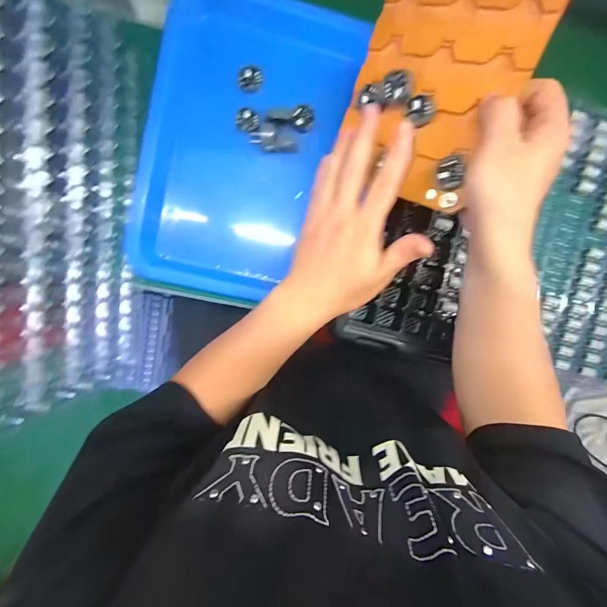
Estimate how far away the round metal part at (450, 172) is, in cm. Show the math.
Endpoints: (451, 155), (451, 191)
Actual size: about 3.2 cm
Size in the image = 191 - 155 = 36 px
Focal length: about 340 px
Distance from the camera = focal length * actual size / size in the image = 340 * 3.2 / 36 = 30.2 cm
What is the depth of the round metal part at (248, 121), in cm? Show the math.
Endpoints: (247, 107), (247, 133)
Actual size: about 3.0 cm
Size in the image = 133 - 107 = 26 px
Distance from the camera = focal length * actual size / size in the image = 340 * 3.0 / 26 = 39.2 cm
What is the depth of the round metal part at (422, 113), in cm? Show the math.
Endpoints: (419, 94), (419, 128)
Actual size: about 3.1 cm
Size in the image = 128 - 94 = 34 px
Distance from the camera = focal length * actual size / size in the image = 340 * 3.1 / 34 = 31.0 cm
